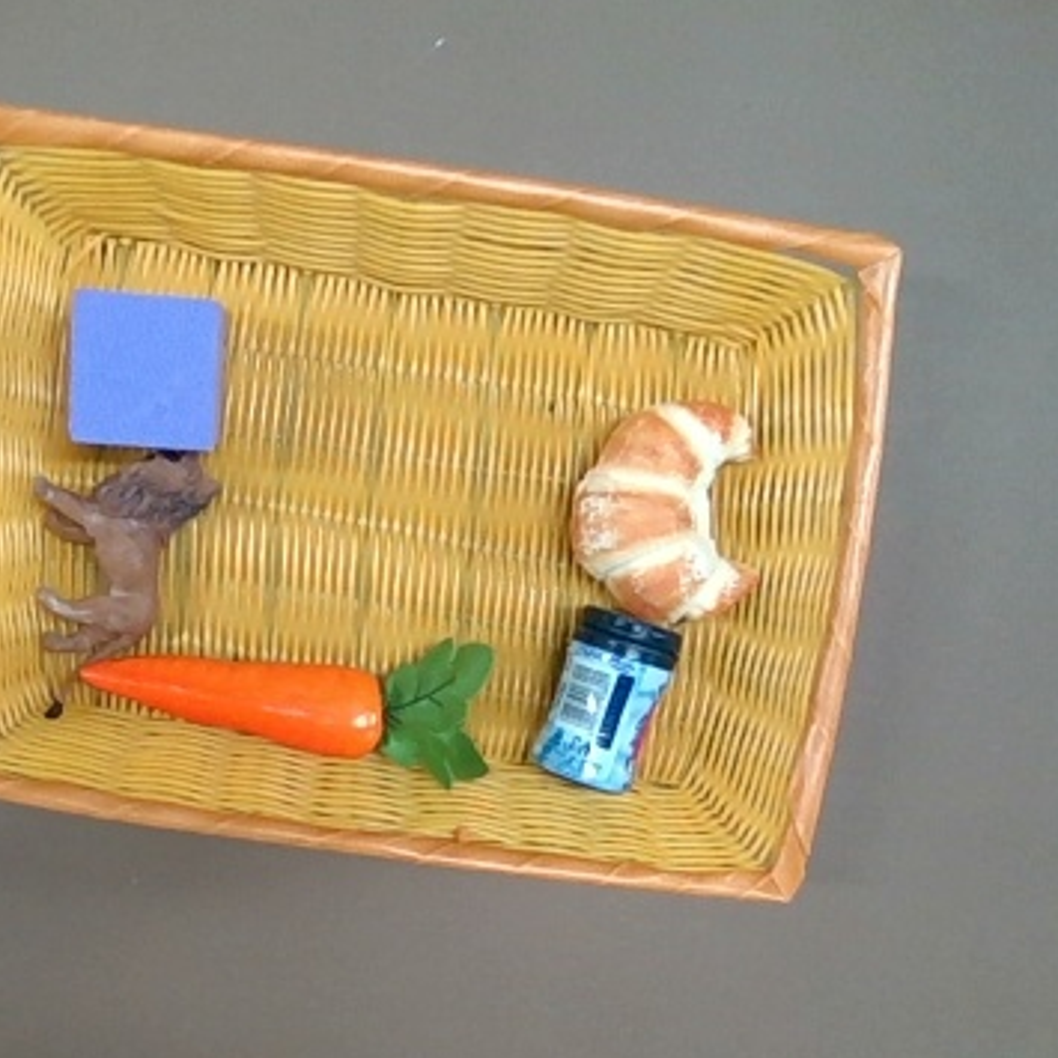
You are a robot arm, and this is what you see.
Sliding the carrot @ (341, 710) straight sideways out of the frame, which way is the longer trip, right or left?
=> right
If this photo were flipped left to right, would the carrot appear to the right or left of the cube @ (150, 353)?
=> left
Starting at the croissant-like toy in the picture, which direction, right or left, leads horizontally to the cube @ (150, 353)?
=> left
